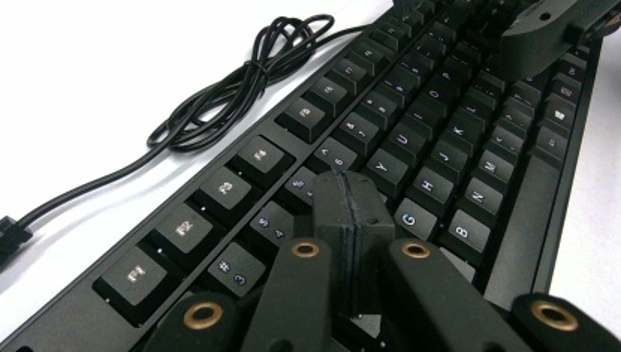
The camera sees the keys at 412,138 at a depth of 14.1 centimetres.
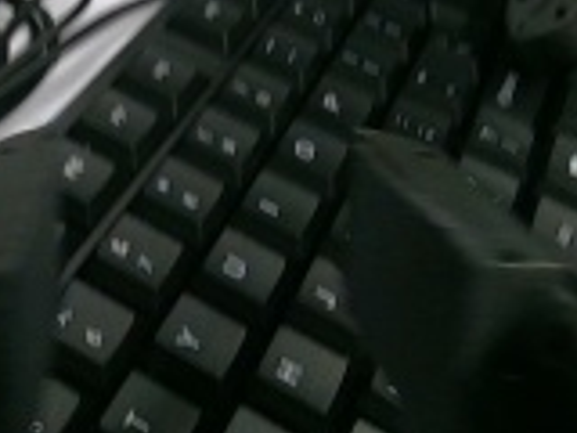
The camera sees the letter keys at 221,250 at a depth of 16.2 centimetres.
